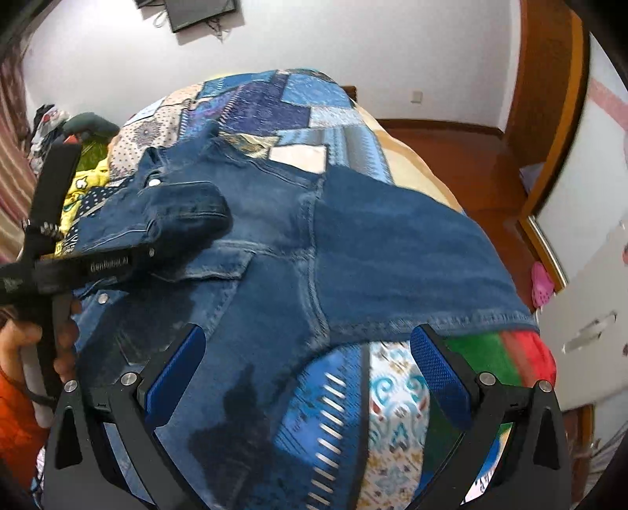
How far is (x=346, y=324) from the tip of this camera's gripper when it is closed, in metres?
0.05

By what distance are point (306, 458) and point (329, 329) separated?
91 millimetres

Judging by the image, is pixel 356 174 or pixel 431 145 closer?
pixel 356 174

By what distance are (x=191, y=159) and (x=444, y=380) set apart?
0.40m

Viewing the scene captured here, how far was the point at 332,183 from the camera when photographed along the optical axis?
265 mm

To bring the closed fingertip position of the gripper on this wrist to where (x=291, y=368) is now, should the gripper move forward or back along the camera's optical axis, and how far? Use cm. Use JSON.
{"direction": "forward", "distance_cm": 2.2}

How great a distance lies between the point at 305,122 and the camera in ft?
1.62

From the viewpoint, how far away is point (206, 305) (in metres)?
0.20

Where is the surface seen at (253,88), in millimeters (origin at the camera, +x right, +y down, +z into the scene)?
(-140, -449, 514)

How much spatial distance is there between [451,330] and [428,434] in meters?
0.08

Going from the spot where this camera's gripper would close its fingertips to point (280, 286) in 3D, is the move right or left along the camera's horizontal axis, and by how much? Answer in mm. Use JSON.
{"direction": "left", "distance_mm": 24}

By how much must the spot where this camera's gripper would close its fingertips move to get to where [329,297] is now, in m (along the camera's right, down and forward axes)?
(0.016, -0.007, 0.058)

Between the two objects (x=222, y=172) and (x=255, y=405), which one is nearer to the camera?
(x=255, y=405)

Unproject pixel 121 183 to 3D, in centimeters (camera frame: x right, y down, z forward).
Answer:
(-47.9, -19.5, 46.8)

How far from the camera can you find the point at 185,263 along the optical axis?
0.23 m

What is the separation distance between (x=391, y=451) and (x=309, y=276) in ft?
0.50

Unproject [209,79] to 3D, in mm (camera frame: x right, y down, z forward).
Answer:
(-596, -1103, 1093)

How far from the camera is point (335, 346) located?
0.17 m

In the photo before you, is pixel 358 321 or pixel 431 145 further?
pixel 431 145

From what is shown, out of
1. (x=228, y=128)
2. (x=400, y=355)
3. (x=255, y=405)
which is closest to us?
(x=255, y=405)

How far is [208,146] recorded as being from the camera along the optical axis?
320 millimetres

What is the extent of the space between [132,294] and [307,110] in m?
0.55

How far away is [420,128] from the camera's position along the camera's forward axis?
1.44 meters

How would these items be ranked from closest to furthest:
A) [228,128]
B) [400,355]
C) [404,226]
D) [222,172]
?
[400,355] → [404,226] → [222,172] → [228,128]

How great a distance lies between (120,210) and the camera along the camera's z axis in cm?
33.0

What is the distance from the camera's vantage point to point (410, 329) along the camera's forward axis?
6.38 inches

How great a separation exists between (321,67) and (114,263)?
154.3 centimetres
